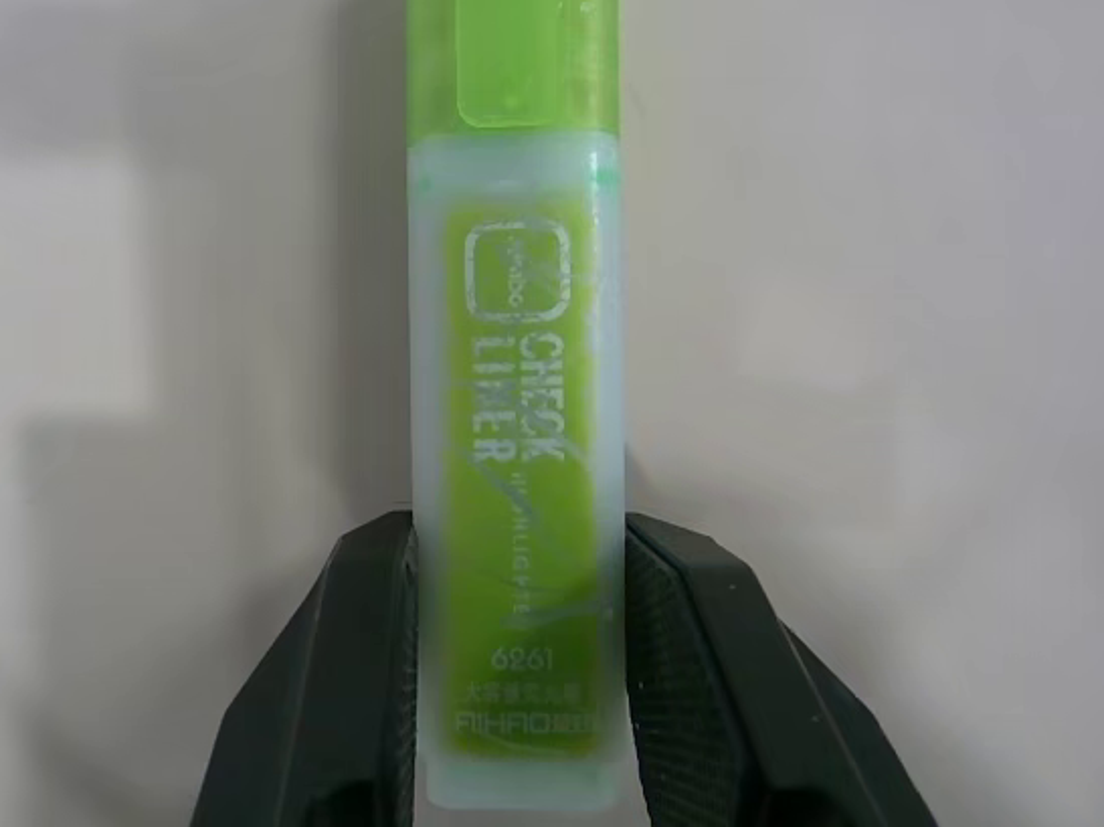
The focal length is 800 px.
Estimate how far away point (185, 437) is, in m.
0.12
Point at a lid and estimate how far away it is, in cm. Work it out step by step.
Pixel: (504, 57)
Opposite edges: (409, 64), (617, 64)
Apparent span = 617 − 409 = 208 px
Actual span ≈ 2.2 cm
Depth = focal length × actual span / apparent span = 800 × 2.2 / 208 = 8.5 cm
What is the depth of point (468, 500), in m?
0.09
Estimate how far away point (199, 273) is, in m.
0.12
